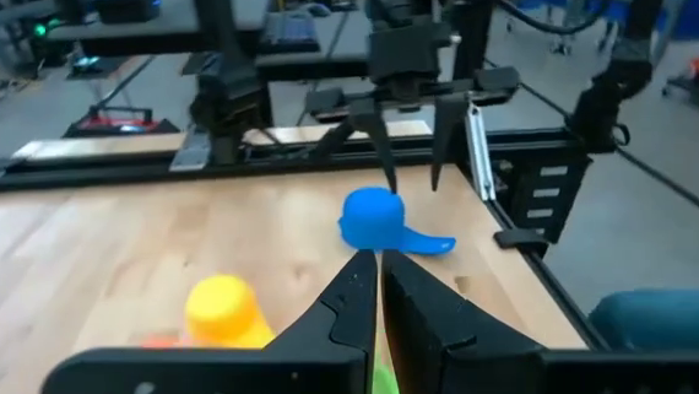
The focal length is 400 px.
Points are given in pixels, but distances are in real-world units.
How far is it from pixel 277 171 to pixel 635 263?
1566 mm

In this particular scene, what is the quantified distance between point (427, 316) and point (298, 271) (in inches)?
14.91

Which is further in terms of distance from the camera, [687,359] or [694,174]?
[694,174]

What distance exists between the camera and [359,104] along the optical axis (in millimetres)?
344

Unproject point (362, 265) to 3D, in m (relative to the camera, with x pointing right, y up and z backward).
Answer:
(0.003, -0.016, -0.094)

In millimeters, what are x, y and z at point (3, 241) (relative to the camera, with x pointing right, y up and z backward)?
(-429, -55, -478)

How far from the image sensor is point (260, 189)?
0.58 metres

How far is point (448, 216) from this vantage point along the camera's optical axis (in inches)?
20.64

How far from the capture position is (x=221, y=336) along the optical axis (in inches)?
13.98

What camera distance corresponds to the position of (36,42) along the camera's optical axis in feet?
13.10

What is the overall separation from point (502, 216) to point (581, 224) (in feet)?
4.89

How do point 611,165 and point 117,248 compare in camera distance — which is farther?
point 611,165

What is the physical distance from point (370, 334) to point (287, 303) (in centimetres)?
35.0

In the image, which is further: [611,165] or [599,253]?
[611,165]

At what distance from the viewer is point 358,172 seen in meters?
0.62

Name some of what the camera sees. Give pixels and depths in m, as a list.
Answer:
- mid-blue cup [374,216]: 0.448 m

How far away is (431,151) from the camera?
641 millimetres

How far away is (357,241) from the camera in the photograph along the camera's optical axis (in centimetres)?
46.5
